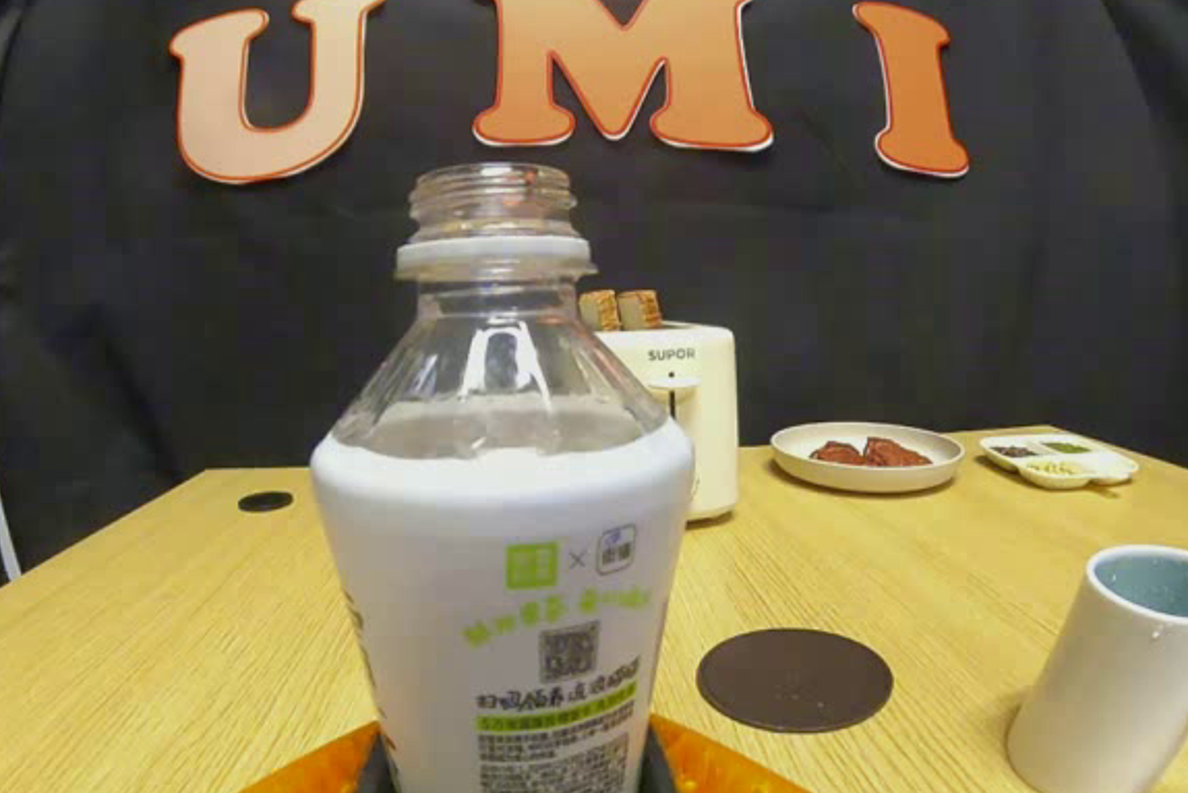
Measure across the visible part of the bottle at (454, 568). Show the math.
Physical size ~ 4.8 cm
Edge pixels: (332, 552), (666, 597)
Apparent size = sqrt((666 - 332)**2 + (597 - 552)**2) = 337 px
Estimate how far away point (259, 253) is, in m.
0.699
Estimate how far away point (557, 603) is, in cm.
8.6
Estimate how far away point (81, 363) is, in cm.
73.8
